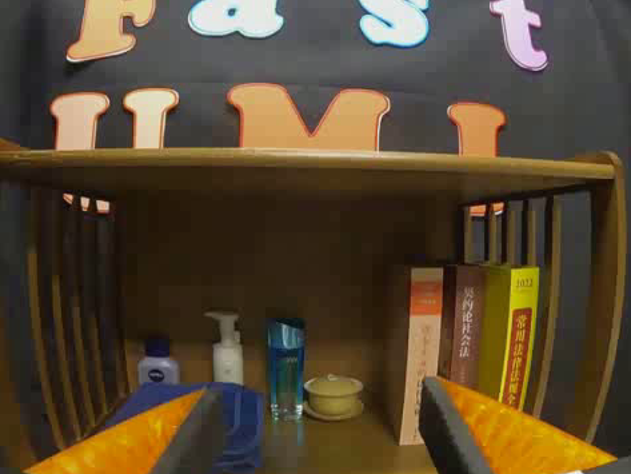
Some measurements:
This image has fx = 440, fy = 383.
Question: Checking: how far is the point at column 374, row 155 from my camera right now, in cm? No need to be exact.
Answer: 31 centimeters or so.

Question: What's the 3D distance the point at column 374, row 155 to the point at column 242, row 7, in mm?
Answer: approx 873 millimeters

